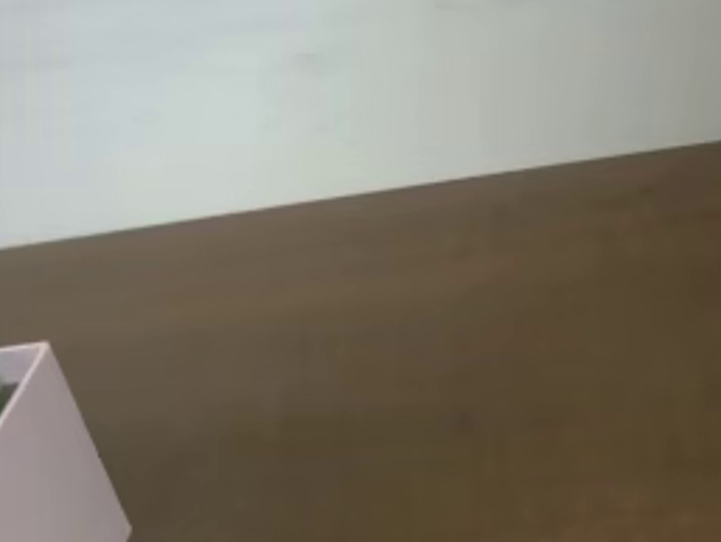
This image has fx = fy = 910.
**Measure how far pixel x=410, y=411 and pixel x=711, y=537 are from each other. Measure in meters.**
0.142

**Please give distance of pixel x=150, y=21 from pixel x=663, y=116. Measure in meters.**
0.336

**Work out how far pixel x=155, y=237 is from the camera's viewpoint. Measure in meters.**
0.633

**Report the depth value at pixel x=410, y=411. Measure in meters.**
0.403

**Camera distance of pixel x=150, y=21 in meters?**
0.587

**What's the spatial distance between pixel x=152, y=405 and pixel x=635, y=209 in meters?**
0.293

